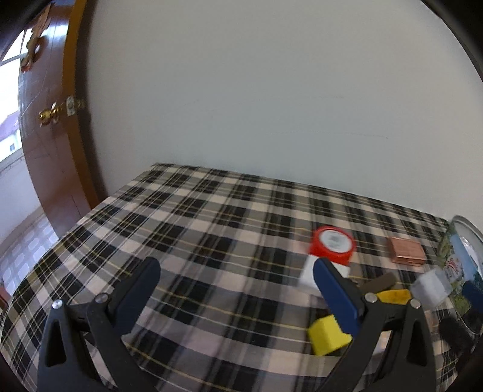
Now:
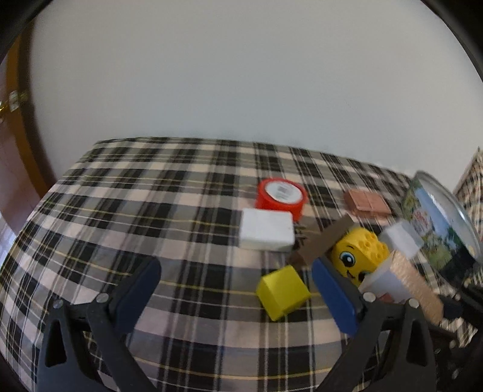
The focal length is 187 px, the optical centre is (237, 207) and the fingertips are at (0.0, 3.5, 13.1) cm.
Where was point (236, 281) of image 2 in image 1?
[287, 317]
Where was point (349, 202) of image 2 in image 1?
[390, 249]
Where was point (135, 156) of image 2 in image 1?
[195, 185]
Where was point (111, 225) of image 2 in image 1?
[171, 250]
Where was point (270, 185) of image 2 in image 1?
[323, 234]
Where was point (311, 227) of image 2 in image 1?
[355, 273]
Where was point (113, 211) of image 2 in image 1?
[174, 237]
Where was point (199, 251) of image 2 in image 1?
[255, 286]
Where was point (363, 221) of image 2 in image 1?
[401, 269]
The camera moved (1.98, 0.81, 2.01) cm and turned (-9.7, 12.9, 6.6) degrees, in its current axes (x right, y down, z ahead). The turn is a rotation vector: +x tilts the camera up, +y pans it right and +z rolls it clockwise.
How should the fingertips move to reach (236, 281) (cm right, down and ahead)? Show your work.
In image 1: (287, 317)
Lens distortion: too large to triangulate
Depth ≈ 14.2 cm
Right of the camera ≈ -0.1 cm
Down from the camera ≈ 6.0 cm
Offset = (right, down, depth) − fingertips = (-0.1, 6.0, 14.2) − (0.0, 3.5, 13.1) = (-0.1, 2.5, 1.1) cm
If I closed now, would that point be between the fingertips? no
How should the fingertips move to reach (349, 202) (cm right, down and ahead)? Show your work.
In image 1: (390, 249)
Lens distortion: too large to triangulate
Depth ≈ 22.6 cm
Right of the camera ≈ 15.5 cm
Down from the camera ≈ -0.7 cm
Offset = (right, down, depth) − fingertips = (15.5, -0.7, 22.6) − (0.0, 3.5, 13.1) = (15.5, -4.2, 9.5) cm
If I closed now, would that point be between the fingertips? no
